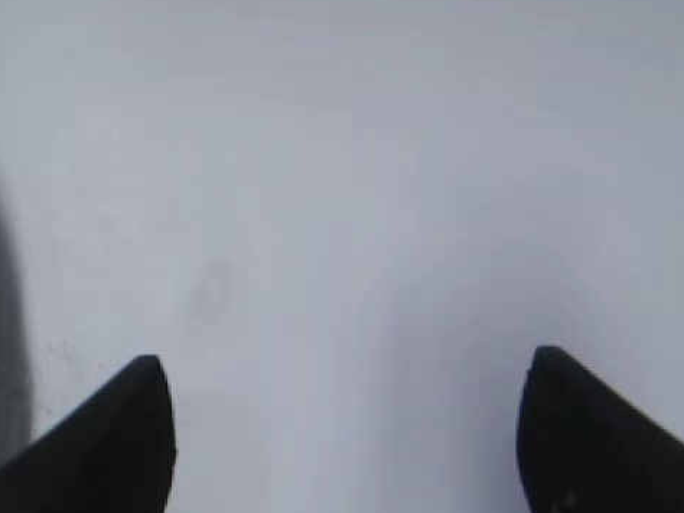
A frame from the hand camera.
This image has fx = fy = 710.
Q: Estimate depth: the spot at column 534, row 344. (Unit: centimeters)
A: Estimated at 38.9 cm.
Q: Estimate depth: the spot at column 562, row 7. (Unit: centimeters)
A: Estimated at 39.9 cm.
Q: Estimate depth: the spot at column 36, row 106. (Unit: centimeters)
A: Estimated at 36.8 cm.
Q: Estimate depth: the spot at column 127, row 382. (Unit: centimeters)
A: Estimated at 10.6 cm.
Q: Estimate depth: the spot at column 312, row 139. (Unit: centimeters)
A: Estimated at 38.2 cm.
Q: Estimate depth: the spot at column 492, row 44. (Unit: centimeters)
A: Estimated at 39.4 cm.
